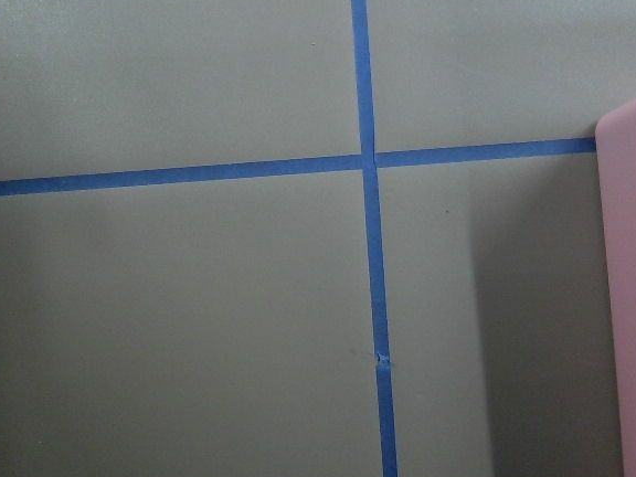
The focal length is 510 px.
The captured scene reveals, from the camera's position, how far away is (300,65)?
0.339 metres

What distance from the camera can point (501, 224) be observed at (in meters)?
0.344

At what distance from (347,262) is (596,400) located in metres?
0.192

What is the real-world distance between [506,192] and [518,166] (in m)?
0.019

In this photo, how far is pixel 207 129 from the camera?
340 millimetres

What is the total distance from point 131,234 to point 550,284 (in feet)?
0.924

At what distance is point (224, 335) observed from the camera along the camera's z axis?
34.5 centimetres

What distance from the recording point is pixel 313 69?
1.112ft

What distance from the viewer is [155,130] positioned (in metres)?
0.340

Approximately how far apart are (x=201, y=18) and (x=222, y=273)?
0.554 feet

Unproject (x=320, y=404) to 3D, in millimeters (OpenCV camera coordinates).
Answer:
(2, 113, 347)

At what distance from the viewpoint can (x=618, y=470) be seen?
35.0 centimetres

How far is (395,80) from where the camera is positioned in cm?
34.0

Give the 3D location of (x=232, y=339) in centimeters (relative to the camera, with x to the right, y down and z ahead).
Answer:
(-5.8, 6.8, 34.5)

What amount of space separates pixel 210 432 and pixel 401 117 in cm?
24.8

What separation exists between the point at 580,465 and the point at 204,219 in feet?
0.997

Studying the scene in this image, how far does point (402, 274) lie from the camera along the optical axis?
34.5 cm

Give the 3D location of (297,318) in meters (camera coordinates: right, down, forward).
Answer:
(-0.014, 0.054, 0.345)
